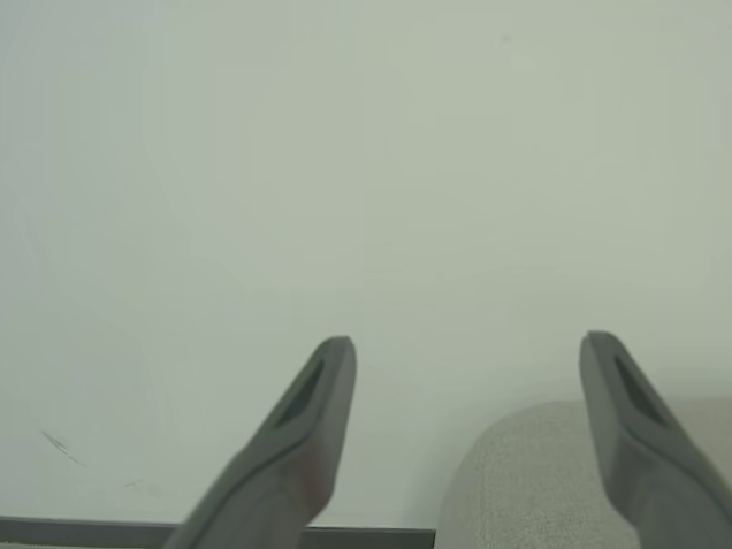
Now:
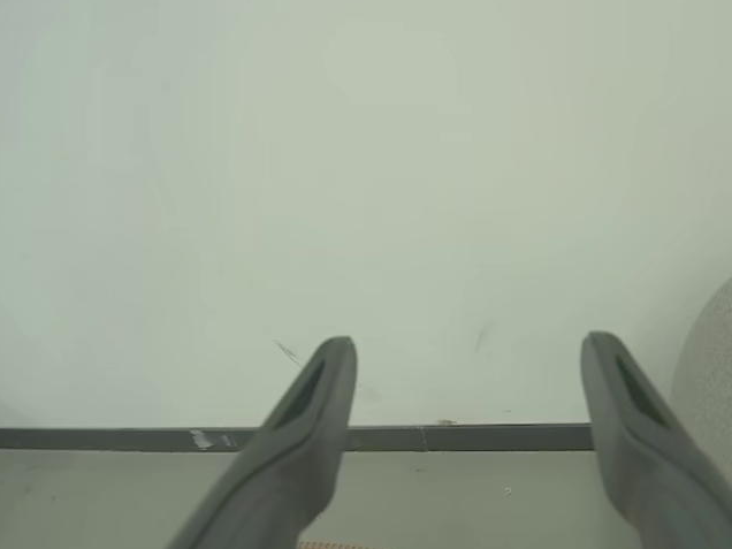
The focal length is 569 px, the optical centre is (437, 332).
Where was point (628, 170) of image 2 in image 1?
[414, 296]
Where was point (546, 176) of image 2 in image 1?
[331, 293]
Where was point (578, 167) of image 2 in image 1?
[363, 288]
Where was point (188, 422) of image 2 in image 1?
out of view
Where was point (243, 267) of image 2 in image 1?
[1, 349]
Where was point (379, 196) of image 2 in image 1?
[154, 292]
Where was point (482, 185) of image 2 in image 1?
[266, 294]
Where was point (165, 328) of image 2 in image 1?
out of view
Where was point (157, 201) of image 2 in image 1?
out of view
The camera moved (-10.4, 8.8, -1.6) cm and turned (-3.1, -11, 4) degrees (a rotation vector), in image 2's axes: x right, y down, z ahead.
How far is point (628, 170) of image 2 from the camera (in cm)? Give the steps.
Match in image 1: (414, 296)
Lens distortion: small
With the camera's turn undone = (414, 296) rotated by (3.1, 11, -4) degrees = (520, 262)
Shift in x = 520 - 628 = -108 px
Pixels from centre = 520 - 437 = 83 px
Depth = (focal length * move right - pixels from centre * move ahead) / shift = (569 * (-10.4) - 83 * (-1.6)) / (-108) = (-5917.6 - (-132.8)) / (-108) = -5784.8 / (-108) = 53.6 cm
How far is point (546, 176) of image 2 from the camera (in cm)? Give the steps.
Match in image 1: (331, 293)
Lens distortion: small
With the camera's turn undone = (331, 293) rotated by (3.1, 11, -4) degrees = (438, 266)
Shift in x = 438 - 546 = -108 px
Pixels from centre = 438 - 437 = 1 px
Depth = (focal length * move right - pixels from centre * move ahead) / shift = (569 * (-10.4) - 1 * (-1.6)) / (-108) = (-5917.6 - (-1.6)) / (-108) = -5916 / (-108) = 54.8 cm
